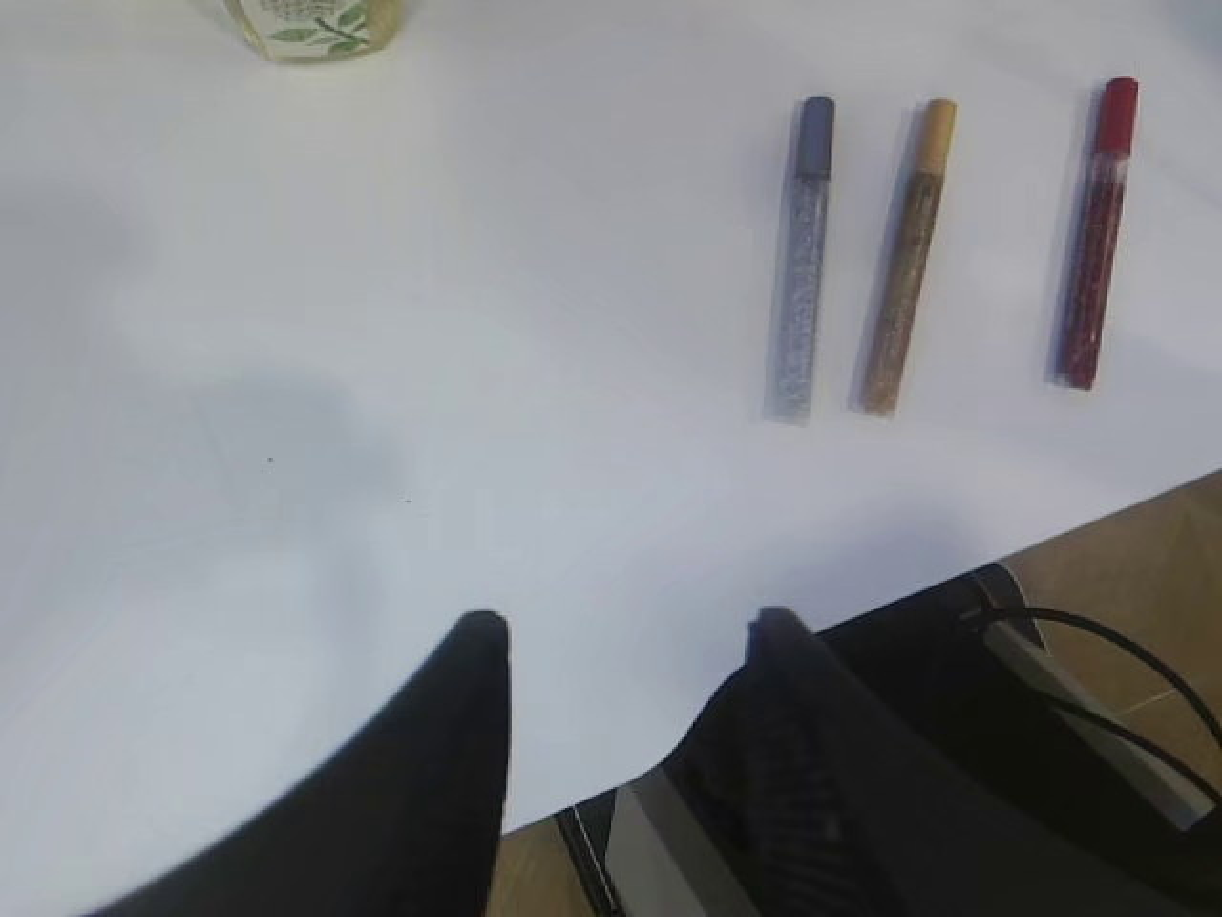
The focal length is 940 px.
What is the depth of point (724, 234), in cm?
37.5
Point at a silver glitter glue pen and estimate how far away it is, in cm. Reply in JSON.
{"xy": [791, 371], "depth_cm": 36.7}
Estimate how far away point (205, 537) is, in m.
0.348
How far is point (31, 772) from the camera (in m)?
0.337
